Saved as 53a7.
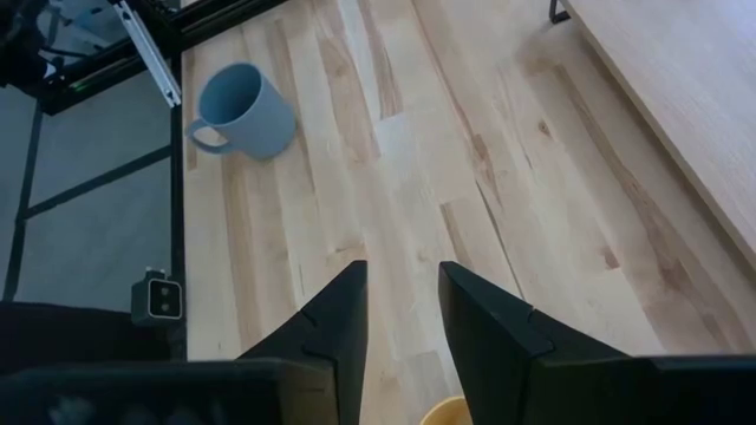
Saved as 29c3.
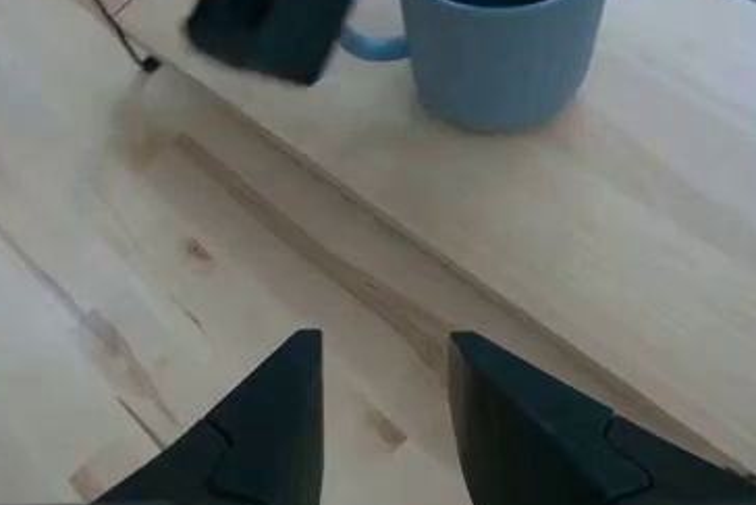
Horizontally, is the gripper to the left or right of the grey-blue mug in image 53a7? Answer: right
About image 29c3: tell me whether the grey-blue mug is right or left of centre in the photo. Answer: right
